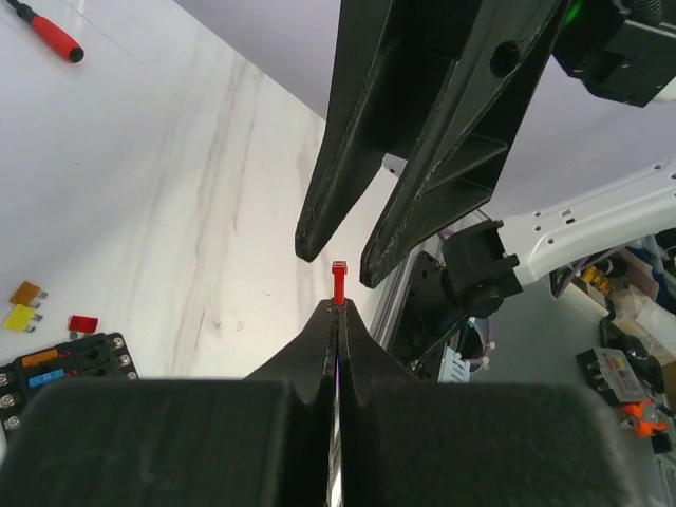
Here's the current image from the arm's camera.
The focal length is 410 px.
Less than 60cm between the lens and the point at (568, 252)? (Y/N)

Y

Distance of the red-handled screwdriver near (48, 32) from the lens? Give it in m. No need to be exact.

0.44m

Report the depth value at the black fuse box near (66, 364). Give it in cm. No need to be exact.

29cm

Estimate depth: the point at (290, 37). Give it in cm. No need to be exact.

66cm

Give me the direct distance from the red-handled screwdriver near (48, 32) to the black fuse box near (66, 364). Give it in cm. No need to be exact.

38cm

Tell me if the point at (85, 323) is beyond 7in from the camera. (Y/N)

Y

